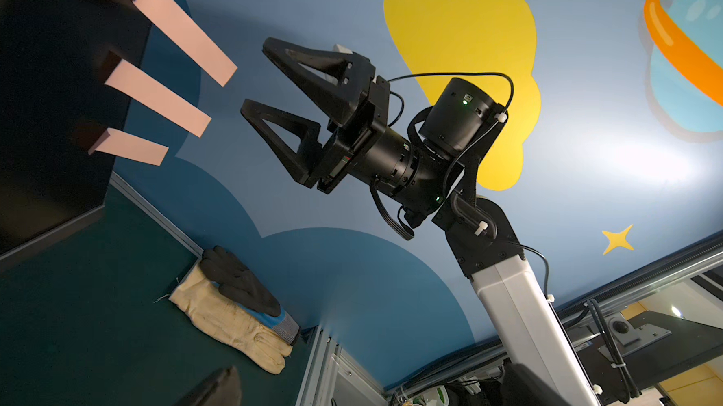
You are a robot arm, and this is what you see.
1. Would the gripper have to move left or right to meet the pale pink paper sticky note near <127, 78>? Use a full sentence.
To center on the pale pink paper sticky note near <127, 78>, the arm must translate left.
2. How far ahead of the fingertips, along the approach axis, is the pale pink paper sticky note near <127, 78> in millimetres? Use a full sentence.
Counting only the direction the gripper points, the pale pink paper sticky note near <127, 78> is ahead of the jaw tips by 135 millimeters.
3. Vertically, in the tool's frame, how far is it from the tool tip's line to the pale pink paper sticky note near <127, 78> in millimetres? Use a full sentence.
Relative to where the jaws point in the wrist view, the pale pink paper sticky note near <127, 78> is 83 millimeters up.
